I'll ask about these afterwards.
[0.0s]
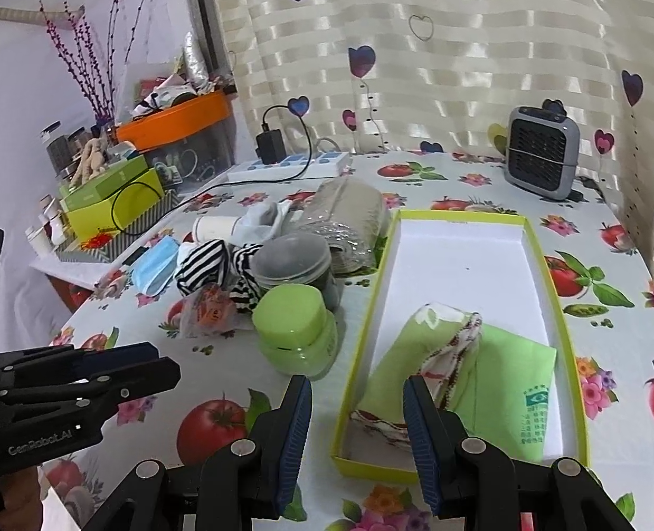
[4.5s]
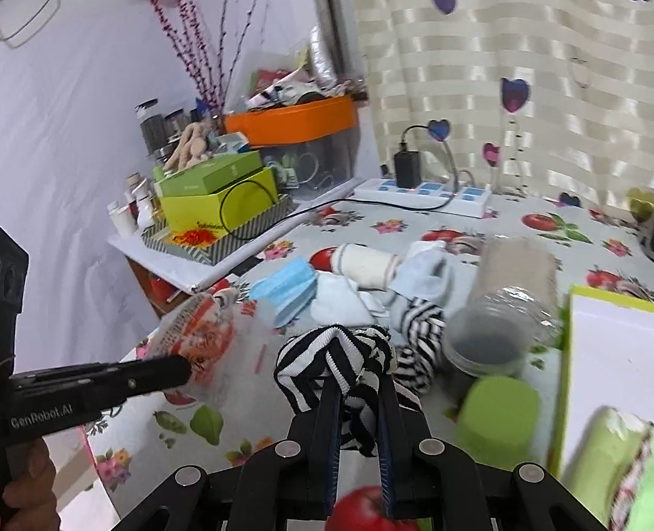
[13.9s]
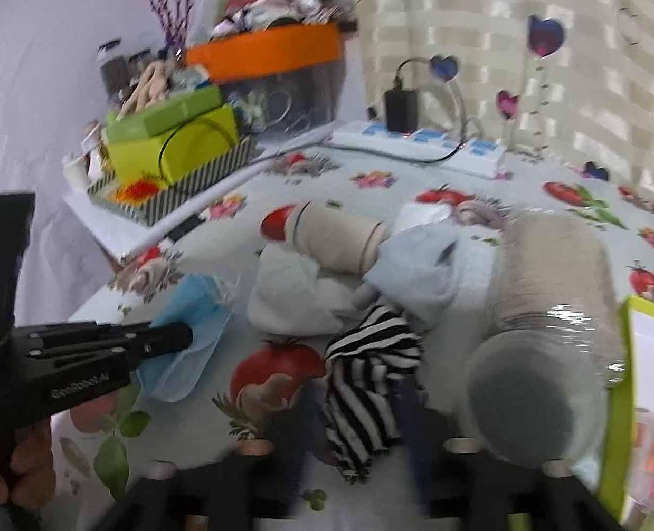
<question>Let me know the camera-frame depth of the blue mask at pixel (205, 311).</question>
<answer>About 21.1 cm.</answer>
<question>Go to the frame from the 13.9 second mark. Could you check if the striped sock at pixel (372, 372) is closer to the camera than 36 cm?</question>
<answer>yes</answer>
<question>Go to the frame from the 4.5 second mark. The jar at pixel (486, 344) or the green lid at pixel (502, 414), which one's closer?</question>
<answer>It looks like the green lid is nearer.</answer>
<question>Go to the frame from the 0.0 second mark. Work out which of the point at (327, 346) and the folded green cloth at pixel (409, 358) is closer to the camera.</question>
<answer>That's the folded green cloth at pixel (409, 358).</answer>
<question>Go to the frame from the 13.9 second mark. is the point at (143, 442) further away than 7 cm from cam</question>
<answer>yes</answer>
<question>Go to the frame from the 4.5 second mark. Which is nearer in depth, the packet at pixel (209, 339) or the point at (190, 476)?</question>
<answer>Going with the point at (190, 476).</answer>
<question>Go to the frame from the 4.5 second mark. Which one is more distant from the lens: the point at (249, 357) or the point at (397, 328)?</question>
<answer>The point at (397, 328) is further.</answer>
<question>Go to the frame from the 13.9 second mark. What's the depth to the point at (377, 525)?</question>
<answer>12.1 cm, roughly.</answer>
